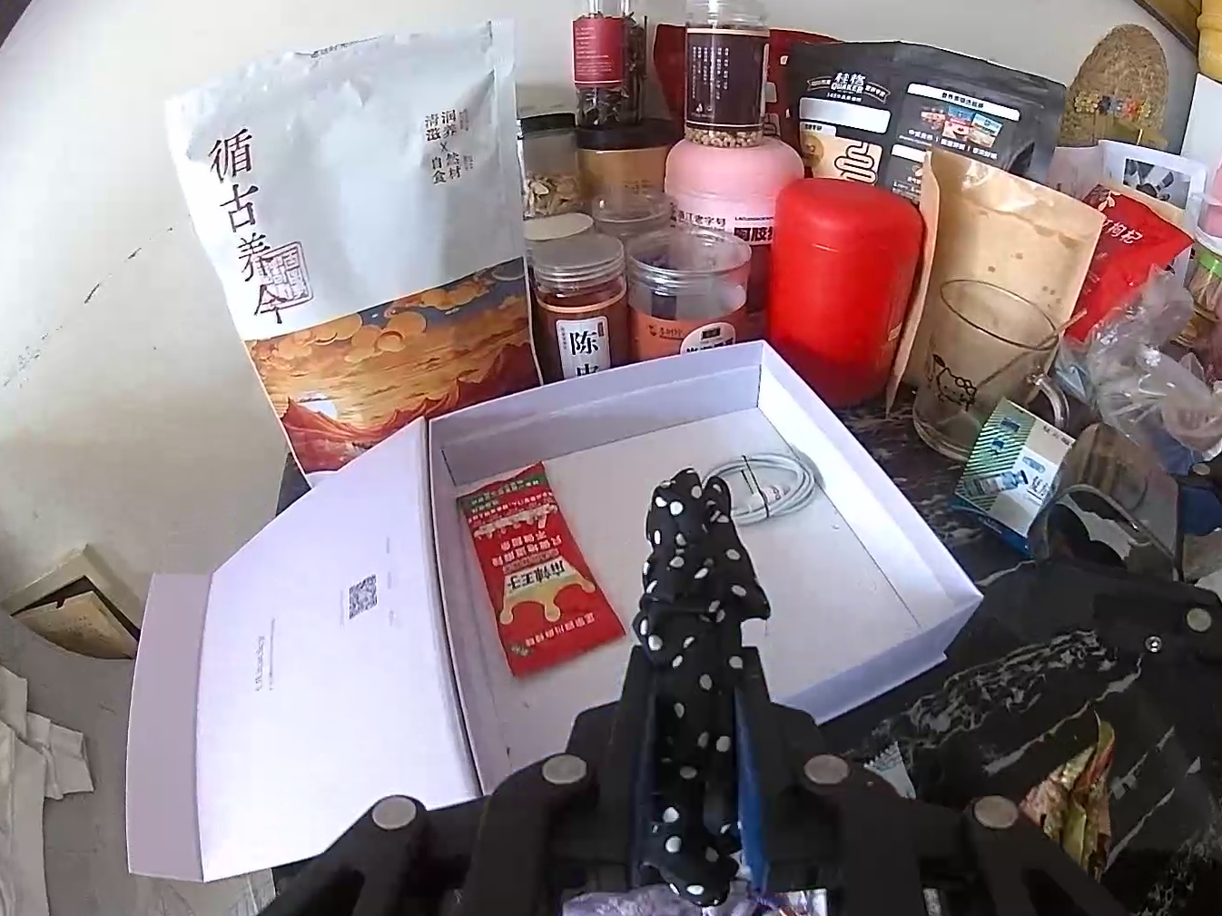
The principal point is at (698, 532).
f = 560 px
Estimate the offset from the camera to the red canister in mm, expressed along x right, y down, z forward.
(93, -144, 329)
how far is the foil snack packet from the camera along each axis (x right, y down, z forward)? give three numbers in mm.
(149, 110, 155)
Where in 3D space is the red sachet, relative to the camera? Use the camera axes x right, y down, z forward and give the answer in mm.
(-85, 30, 290)
